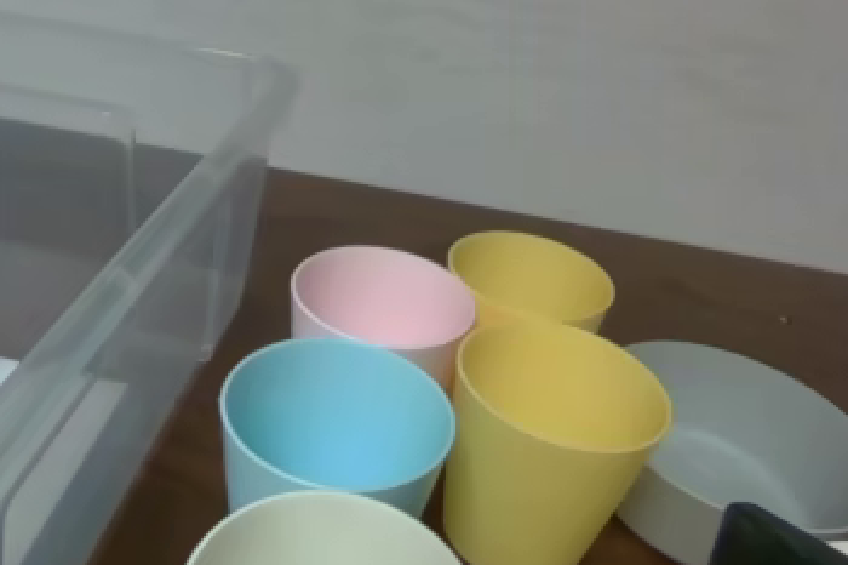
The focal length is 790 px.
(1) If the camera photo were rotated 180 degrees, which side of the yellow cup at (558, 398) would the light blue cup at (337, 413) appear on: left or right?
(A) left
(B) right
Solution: (B) right
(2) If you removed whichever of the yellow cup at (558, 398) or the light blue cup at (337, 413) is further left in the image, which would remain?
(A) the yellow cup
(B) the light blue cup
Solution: (A) the yellow cup
